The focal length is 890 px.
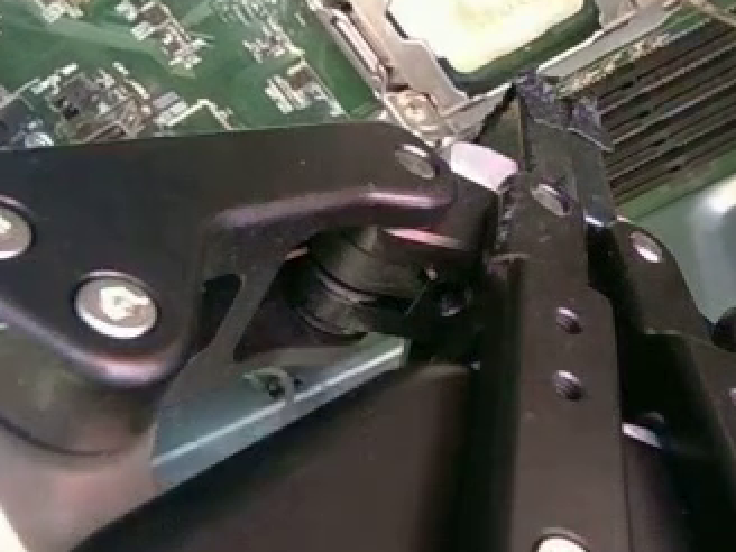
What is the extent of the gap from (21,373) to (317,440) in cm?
2.3

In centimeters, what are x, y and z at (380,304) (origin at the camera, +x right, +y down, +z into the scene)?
(0.2, 0.3, 11.2)

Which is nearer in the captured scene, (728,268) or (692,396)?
(692,396)

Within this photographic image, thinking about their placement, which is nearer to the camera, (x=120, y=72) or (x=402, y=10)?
(x=402, y=10)

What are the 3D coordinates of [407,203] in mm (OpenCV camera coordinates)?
(5, -9, 108)

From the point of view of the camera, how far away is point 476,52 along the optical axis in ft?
0.728

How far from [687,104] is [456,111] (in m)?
0.063

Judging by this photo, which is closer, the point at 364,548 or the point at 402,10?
the point at 364,548

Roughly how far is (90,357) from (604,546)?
0.132 feet

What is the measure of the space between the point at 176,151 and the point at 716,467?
0.200 ft

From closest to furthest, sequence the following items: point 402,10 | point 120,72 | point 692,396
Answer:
point 692,396
point 402,10
point 120,72

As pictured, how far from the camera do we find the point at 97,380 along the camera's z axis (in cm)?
6.8

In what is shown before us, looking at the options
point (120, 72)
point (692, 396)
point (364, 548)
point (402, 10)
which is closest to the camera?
point (364, 548)

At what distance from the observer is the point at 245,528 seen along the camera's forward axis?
6.5 cm

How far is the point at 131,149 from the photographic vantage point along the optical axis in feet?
0.295

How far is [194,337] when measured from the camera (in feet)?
0.250

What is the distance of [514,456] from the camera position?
7.1 centimetres

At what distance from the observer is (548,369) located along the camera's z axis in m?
0.083

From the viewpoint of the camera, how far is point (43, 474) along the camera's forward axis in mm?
71

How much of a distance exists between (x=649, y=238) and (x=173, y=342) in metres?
0.077

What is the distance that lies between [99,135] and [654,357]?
19.8 cm

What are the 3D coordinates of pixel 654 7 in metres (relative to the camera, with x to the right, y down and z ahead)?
(0.072, -0.068, 0.214)

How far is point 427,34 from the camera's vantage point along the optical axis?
0.725 ft
